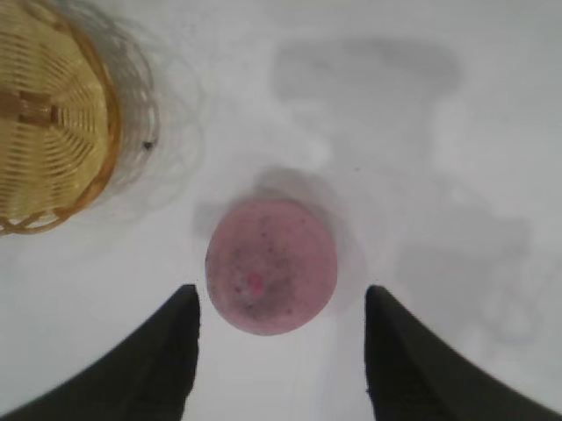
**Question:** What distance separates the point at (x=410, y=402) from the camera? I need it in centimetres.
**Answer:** 8.7 centimetres.

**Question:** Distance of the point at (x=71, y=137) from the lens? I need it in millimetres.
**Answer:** 235 millimetres.

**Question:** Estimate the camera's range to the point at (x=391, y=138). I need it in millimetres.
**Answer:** 225 millimetres.

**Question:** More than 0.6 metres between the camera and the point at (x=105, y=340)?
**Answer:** No.

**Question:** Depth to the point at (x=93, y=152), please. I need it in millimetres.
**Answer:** 231 millimetres.

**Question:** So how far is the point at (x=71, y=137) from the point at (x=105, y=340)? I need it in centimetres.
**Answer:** 12.7 centimetres.

